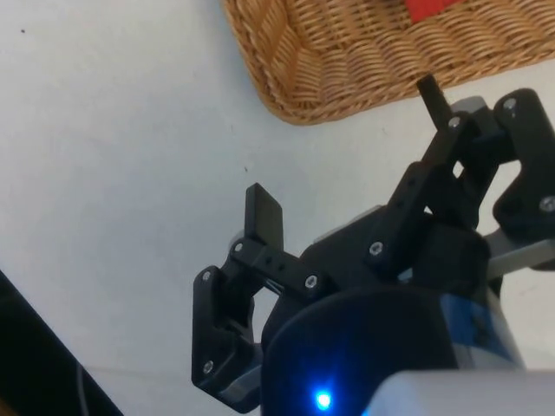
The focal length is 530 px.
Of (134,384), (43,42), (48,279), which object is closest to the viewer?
(43,42)

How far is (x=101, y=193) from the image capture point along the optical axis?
19.64 inches

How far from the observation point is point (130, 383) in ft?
2.259

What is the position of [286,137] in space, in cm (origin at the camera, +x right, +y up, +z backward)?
(0.6, 6.9, -45.5)

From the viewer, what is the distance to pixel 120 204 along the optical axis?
50.5 cm

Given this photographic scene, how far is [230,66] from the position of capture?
0.418 m

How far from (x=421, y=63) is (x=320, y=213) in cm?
18.4

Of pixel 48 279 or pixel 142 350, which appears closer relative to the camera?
pixel 48 279

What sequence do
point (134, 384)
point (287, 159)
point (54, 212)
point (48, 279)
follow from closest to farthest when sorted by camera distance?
point (287, 159) < point (54, 212) < point (48, 279) < point (134, 384)

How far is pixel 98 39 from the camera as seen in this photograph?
40.9 cm

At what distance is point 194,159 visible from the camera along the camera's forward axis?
0.472 metres

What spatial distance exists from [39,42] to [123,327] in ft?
1.100

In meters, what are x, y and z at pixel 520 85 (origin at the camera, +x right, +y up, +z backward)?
(0.190, 0.104, -0.419)

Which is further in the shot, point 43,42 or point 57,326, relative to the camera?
point 57,326

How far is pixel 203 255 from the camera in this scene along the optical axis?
1.784 feet

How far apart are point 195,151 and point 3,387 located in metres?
0.487

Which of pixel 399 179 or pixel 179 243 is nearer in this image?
pixel 399 179

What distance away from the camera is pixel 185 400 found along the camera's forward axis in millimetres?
710

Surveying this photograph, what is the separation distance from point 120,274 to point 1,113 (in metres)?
0.199

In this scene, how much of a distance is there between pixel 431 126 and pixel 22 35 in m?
0.333

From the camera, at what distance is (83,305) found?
597 millimetres

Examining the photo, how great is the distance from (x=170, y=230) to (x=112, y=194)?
6.5 centimetres

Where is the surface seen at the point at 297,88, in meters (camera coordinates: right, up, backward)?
(0.013, 0.092, -0.378)
